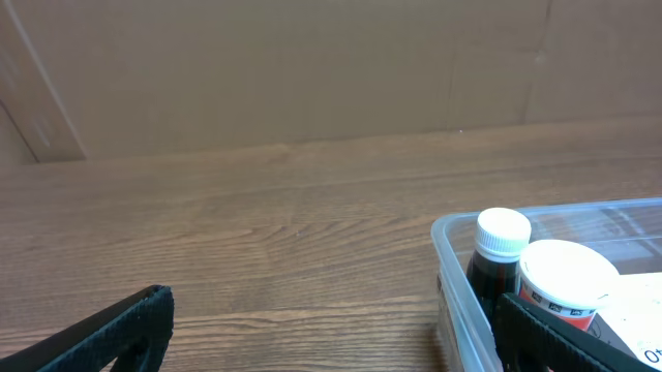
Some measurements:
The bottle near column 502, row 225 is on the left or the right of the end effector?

right

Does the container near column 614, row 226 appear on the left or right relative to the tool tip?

Easy: right.

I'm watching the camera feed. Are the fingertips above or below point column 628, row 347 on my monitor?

The fingertips appear above point column 628, row 347 in the photo.

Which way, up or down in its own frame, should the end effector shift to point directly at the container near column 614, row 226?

Move down.

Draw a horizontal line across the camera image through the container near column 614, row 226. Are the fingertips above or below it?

In the camera image, the fingertips are below the container near column 614, row 226.

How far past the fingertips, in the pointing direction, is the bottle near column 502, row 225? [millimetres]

Approximately 96 mm.

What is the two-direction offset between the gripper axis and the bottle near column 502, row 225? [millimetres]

You'd move 100 mm right and 35 mm down.

